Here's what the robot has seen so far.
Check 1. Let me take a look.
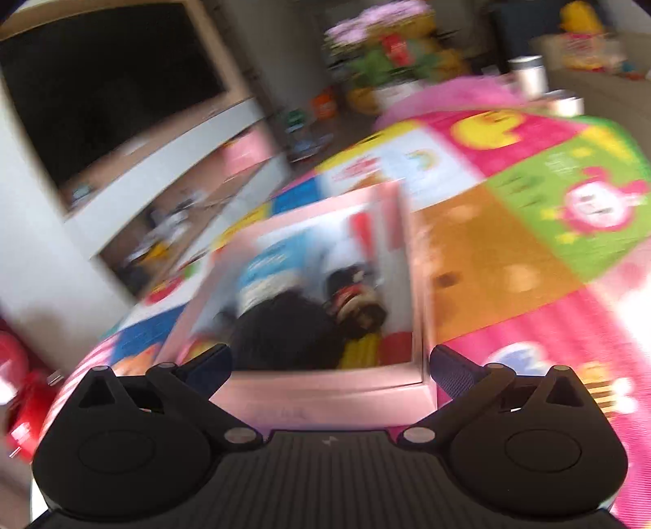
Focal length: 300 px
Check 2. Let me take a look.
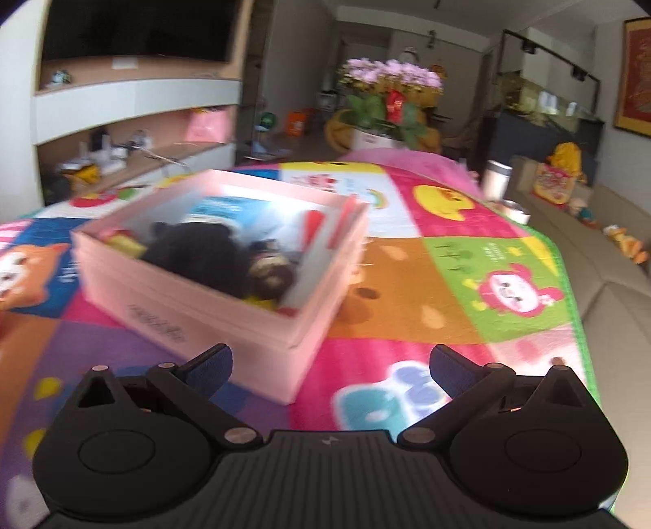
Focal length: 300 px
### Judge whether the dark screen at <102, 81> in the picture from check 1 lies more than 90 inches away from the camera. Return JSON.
{"value": false}

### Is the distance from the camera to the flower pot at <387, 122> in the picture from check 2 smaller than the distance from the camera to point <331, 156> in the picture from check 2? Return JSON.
{"value": true}

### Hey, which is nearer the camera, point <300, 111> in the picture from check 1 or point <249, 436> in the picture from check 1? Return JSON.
{"value": "point <249, 436> in the picture from check 1"}

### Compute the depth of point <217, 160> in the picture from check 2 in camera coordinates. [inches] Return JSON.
{"value_in": 79.1}

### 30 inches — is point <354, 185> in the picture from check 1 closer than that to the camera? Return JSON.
{"value": true}

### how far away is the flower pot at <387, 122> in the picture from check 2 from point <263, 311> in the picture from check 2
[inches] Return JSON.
{"value_in": 44.0}

